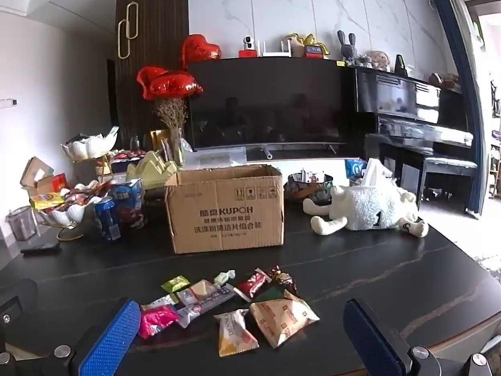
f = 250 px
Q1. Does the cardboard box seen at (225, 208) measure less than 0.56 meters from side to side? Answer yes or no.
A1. Yes

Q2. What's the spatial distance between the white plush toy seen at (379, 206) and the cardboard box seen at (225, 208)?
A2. ~0.372 meters

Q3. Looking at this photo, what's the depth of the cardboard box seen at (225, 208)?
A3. ~0.477 meters

